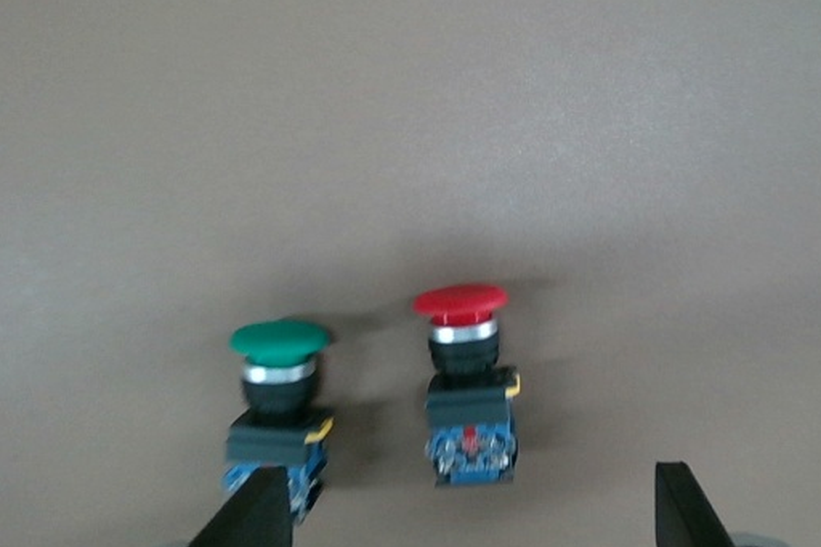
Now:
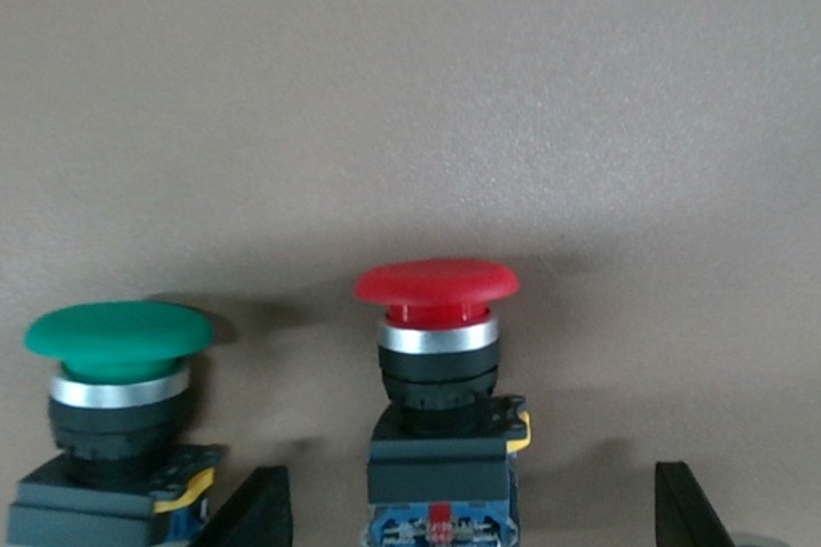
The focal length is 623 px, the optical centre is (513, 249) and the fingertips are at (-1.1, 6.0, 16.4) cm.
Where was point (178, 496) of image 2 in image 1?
[318, 432]
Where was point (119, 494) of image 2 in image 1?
[286, 431]
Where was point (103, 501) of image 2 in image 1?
[278, 435]
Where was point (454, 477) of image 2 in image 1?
[476, 411]
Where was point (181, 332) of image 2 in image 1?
[310, 339]
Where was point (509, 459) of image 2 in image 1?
[508, 401]
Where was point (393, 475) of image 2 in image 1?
[441, 412]
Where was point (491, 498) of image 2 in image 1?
[498, 422]
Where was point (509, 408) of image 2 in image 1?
[506, 372]
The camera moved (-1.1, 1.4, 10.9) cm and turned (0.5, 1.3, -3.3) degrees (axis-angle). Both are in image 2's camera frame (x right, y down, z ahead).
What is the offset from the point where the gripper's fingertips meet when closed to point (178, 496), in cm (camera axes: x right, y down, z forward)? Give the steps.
In image 1: (318, 432)
Lens distortion: small
Corrected for the turn = (318, 432) rotated by (-0.5, -1.3, 3.3) degrees = (291, 427)
Disparity in x = 291 - 178 = 113 px
Pixels from centre = 291 - 513 = -222 px
Depth = (focal length * move right - pixels from centre * move ahead) / disparity = (623 * (-1.1) - (-222) * 10.9) / 113 = (-685.3 - (-2419.8)) / 113 = 1734.5 / 113 = 15.3 cm
Right of the camera ~ -8.3 cm
Down from the camera ~ 6.2 cm
From the fingertips = (right, down, depth) - fingertips = (-8.3, 6.2, 15.3) - (-1.1, 6.0, 16.4) = (-7.2, 0.2, -1.1) cm
Would closing now pinch that exact spot? no
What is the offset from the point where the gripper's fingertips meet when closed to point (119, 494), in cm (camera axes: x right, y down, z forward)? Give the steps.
In image 1: (286, 431)
Lens distortion: small
Corrected for the turn = (286, 431) rotated by (-0.5, -1.3, 3.3) degrees = (259, 425)
Disparity in x = 259 - 119 = 140 px
Pixels from centre = 259 - 513 = -254 px
Depth = (focal length * move right - pixels from centre * move ahead) / disparity = (623 * (-1.1) - (-254) * 10.9) / 140 = (-685.3 - (-2768.6)) / 140 = 2083.3 / 140 = 14.9 cm
Right of the camera ~ -9.6 cm
Down from the camera ~ 6.0 cm
From the fingertips = (right, down, depth) - fingertips = (-9.6, 6.0, 14.9) - (-1.1, 6.0, 16.4) = (-8.5, 0.0, -1.5) cm
Would closing now pinch that exact spot? no
